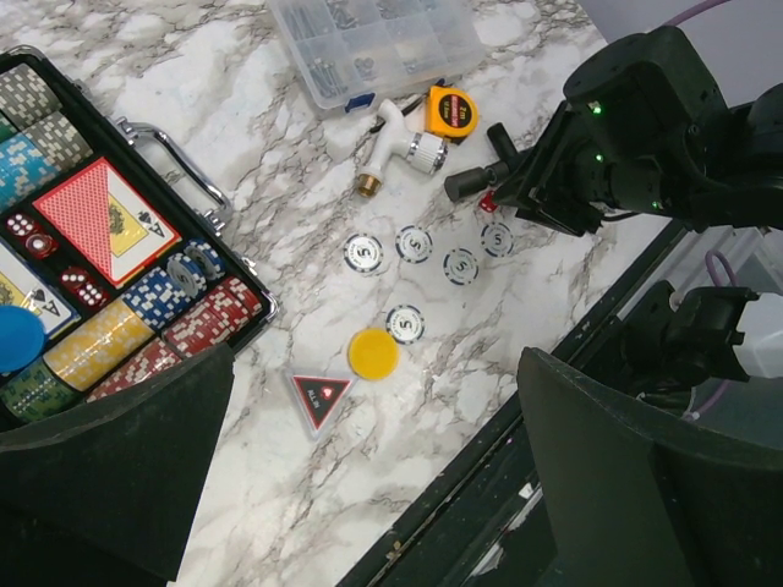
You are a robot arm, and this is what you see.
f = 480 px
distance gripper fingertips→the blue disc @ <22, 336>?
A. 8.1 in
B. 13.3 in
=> B
